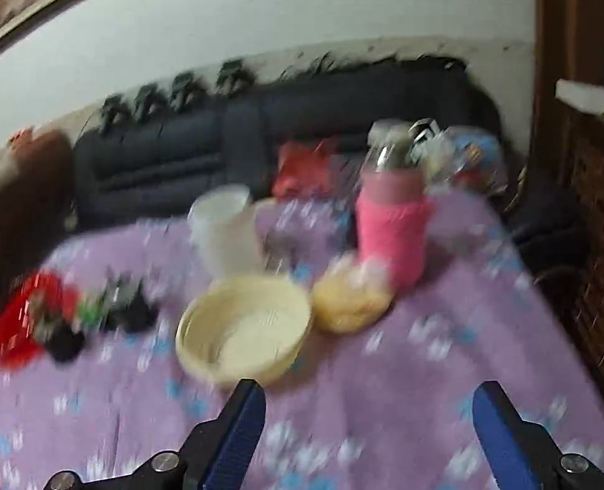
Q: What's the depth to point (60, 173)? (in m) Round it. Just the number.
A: 1.6
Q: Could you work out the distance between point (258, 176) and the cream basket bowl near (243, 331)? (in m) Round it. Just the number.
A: 1.1
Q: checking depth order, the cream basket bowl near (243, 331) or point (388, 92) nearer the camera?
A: cream basket bowl near (243, 331)
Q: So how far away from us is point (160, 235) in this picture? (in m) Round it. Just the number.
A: 0.7
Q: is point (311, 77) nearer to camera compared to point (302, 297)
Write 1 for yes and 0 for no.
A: 0
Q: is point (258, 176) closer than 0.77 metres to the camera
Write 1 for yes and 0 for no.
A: 0
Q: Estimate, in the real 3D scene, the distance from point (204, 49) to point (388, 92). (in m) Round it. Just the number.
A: 0.8
